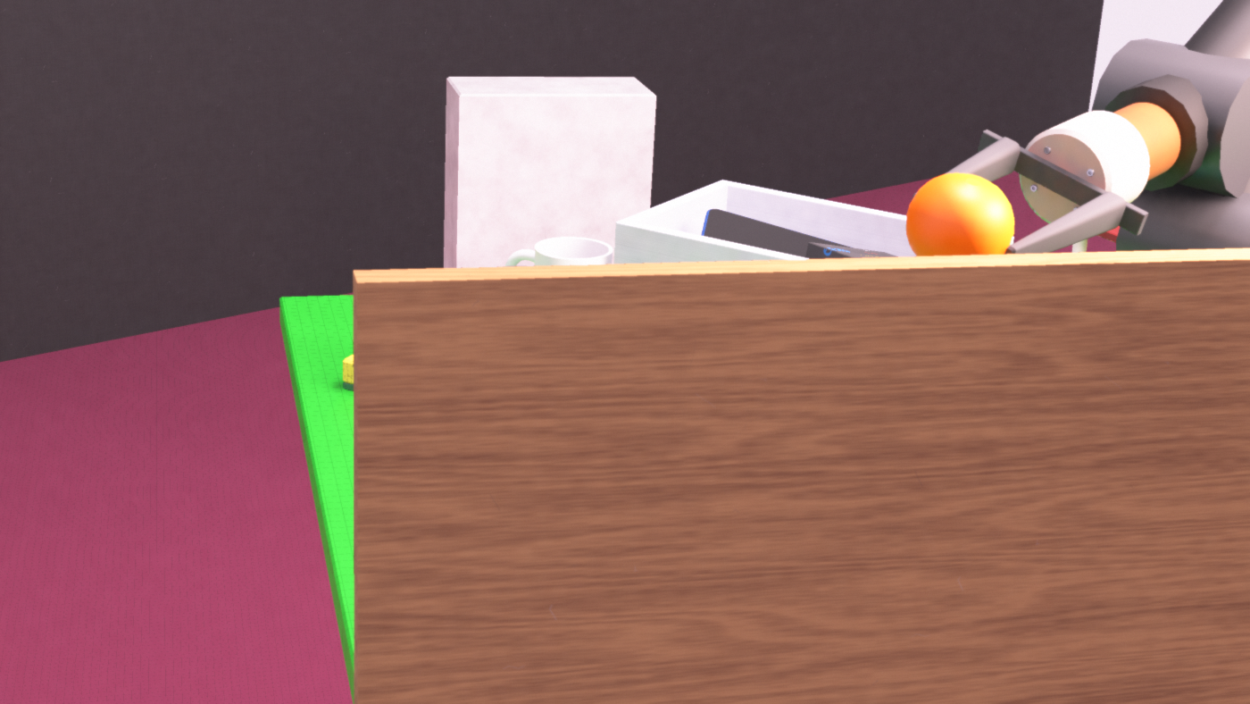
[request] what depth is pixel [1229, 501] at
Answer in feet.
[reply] 3.4 feet
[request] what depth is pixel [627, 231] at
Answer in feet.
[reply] 5.3 feet
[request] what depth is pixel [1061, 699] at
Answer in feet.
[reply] 3.5 feet
